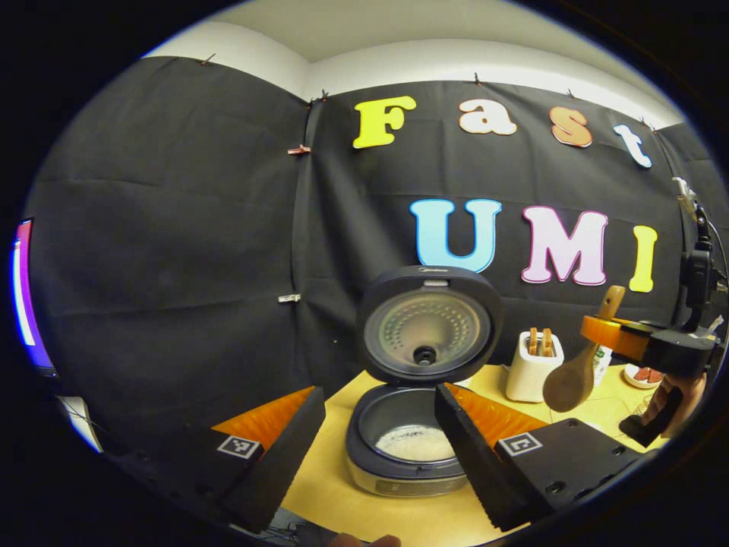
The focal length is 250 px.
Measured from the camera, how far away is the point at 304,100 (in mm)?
920

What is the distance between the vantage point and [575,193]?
1.919ft

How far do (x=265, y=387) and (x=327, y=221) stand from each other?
2.711ft

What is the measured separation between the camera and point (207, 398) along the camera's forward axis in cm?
59.4

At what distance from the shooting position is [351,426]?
0.995ft

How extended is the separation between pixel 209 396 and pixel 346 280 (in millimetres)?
745

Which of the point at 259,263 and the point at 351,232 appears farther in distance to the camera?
the point at 351,232

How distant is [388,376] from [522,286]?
0.619 m

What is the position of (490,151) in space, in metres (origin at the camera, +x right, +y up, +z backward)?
(0.464, 0.522, -0.711)

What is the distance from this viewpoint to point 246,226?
2.559ft

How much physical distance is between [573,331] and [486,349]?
0.642m

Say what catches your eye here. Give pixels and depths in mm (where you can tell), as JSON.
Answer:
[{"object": "rice cooker", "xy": [415, 456], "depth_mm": 298}, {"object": "wooden spoon", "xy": [571, 380]}, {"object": "white chopstick holder", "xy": [533, 366], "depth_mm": 447}]

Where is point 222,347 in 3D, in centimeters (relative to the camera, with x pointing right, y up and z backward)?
(-48.6, -28.0, -68.7)

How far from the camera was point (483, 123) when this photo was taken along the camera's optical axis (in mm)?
698

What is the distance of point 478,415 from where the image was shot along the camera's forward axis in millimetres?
90

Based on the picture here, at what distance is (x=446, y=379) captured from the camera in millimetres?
393

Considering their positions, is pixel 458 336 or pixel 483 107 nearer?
pixel 458 336

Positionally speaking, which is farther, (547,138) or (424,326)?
(547,138)
